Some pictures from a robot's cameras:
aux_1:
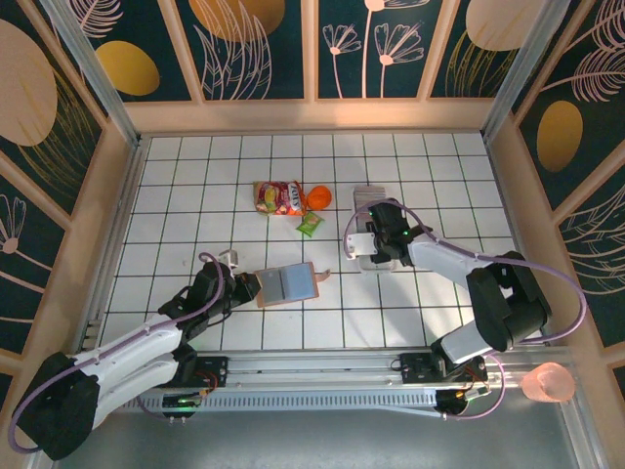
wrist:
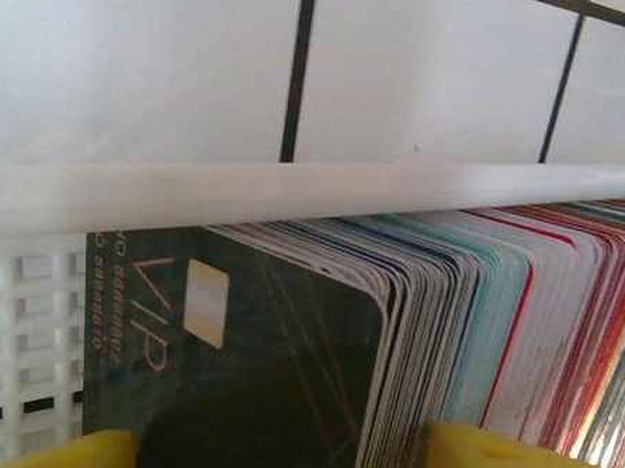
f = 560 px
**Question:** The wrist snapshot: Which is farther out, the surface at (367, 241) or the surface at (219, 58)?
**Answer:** the surface at (219, 58)

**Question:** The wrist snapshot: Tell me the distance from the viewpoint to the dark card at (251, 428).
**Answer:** 7.6 cm

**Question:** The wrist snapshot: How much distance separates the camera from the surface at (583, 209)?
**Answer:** 12.3 cm

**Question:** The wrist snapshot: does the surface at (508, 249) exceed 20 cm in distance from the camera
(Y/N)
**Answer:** N

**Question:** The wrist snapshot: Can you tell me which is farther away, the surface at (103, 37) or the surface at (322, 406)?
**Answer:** the surface at (103, 37)

